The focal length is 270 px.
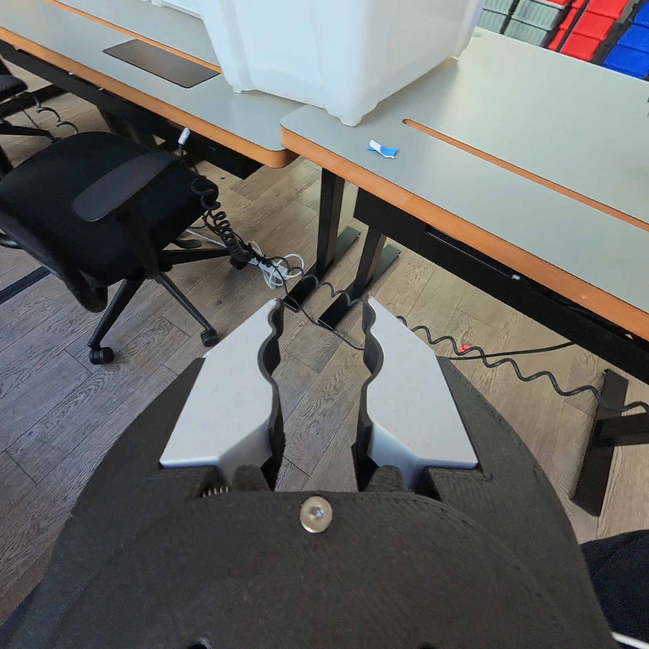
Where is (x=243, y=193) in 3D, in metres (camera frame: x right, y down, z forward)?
(-0.442, -0.710, 1.480)

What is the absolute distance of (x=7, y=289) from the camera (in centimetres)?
110.8

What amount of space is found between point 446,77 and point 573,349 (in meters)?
1.171

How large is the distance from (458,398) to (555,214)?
45.7 cm

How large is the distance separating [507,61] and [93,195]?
96.6 cm

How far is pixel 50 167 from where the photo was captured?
2.569 feet

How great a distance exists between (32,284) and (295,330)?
1.108 meters

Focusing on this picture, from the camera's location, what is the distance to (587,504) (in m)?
0.856

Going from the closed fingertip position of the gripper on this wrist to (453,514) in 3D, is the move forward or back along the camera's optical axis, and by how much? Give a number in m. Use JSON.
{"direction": "back", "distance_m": 0.103}

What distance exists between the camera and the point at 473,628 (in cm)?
3.8

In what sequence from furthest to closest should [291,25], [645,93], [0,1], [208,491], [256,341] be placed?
[0,1], [645,93], [291,25], [256,341], [208,491]

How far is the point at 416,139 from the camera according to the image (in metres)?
0.451

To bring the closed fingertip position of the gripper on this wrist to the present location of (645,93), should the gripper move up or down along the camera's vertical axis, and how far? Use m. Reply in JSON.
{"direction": "up", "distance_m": 0.500}

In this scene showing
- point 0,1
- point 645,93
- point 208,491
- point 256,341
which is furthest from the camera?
point 0,1

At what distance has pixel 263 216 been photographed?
1.412 m

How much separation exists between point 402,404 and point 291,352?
1.005 meters

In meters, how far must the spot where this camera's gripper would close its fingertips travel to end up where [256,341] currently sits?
0.061

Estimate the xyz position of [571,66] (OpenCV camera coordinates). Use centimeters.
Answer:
(59.0, -61.7, 65.1)

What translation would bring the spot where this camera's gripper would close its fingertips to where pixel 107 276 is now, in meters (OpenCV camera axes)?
(-0.529, -0.102, 0.511)

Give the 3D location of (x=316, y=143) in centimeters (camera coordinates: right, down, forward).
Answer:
(-1.2, -28.3, 42.5)

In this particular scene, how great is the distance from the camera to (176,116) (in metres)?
0.524

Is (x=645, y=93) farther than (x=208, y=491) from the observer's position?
Yes

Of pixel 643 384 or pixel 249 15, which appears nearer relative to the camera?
pixel 249 15

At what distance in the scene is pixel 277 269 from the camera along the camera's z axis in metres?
1.096

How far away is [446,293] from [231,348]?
1309 mm

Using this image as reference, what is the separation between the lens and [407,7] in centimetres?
38.5

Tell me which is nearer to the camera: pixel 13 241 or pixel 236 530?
pixel 236 530
